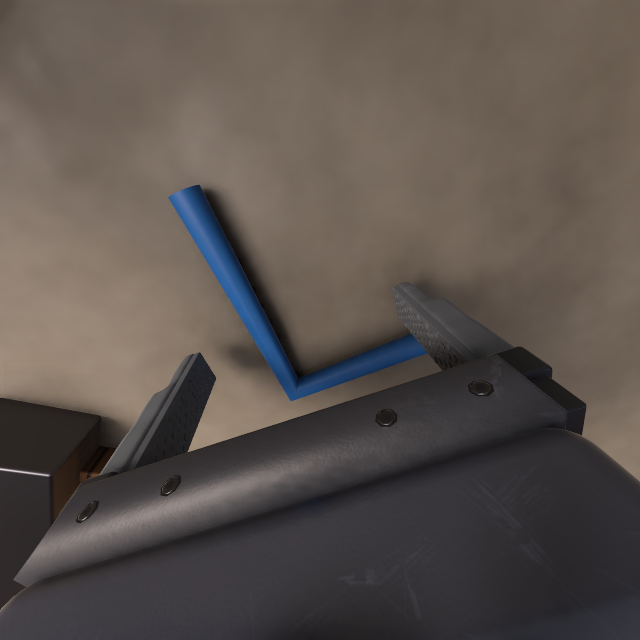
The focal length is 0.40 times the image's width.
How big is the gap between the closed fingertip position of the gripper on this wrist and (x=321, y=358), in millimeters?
38

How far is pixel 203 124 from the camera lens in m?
0.126

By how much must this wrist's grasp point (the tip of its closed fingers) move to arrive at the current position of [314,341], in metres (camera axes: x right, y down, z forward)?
(0.008, 0.006, 0.025)

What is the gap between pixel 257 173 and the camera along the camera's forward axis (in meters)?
0.136

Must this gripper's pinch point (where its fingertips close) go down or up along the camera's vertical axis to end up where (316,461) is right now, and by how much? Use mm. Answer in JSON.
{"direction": "down", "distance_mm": 20}

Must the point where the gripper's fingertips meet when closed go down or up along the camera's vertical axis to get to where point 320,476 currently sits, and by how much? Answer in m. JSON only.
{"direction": "down", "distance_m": 0.022}

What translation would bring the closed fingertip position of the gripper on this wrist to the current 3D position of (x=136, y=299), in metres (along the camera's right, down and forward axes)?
(-0.094, -0.020, 0.002)

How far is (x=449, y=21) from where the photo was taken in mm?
119

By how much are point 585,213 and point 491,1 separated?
0.387ft

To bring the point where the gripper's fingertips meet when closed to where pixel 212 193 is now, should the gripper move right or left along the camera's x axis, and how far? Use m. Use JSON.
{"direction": "left", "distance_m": 0.043}

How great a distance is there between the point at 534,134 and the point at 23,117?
0.784 ft

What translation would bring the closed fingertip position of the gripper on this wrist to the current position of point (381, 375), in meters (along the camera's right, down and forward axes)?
(0.055, 0.032, 0.042)

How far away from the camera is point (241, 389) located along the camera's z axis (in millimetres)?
192

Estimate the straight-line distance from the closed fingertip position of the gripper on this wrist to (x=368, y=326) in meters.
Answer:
0.049

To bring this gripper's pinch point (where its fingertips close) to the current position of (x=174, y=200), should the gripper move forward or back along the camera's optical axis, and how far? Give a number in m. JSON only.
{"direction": "back", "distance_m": 0.030}

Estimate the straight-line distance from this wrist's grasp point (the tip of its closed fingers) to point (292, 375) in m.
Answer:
0.034

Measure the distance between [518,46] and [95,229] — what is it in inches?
8.63

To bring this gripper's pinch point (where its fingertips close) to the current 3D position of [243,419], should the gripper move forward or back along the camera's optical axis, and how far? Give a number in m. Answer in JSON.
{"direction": "forward", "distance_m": 0.048}

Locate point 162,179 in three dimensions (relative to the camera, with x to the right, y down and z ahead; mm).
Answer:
(-77, -68, 134)

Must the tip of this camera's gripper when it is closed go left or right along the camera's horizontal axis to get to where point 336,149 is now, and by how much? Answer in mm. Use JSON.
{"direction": "right", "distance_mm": 19}
